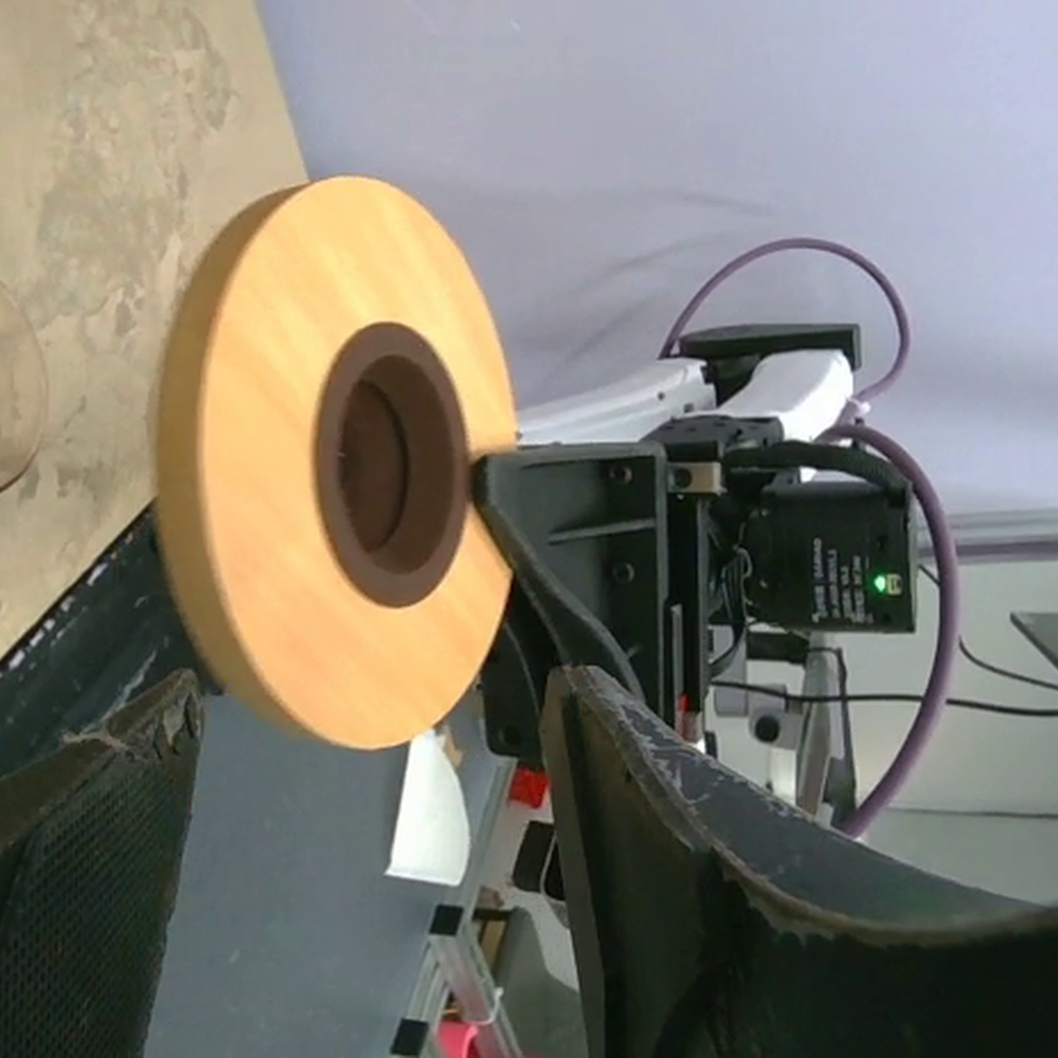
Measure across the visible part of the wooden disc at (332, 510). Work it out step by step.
True size ≈ 11.0 cm
Opposite edges: (325, 739), (344, 178)
Size in pixels = √((344 - 325)² + (739 - 178)²) = 561 px
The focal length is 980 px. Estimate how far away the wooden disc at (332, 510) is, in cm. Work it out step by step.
Distance from the camera = focal length · true size / size in pixels = 980 · 11.0 / 561 = 19.2 cm
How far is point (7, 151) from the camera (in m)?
0.473
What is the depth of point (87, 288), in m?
0.524
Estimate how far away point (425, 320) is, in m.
0.220
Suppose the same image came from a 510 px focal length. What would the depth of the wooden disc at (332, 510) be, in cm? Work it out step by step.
Distance from the camera = focal length · true size / size in pixels = 510 · 11.0 / 561 = 10.0 cm
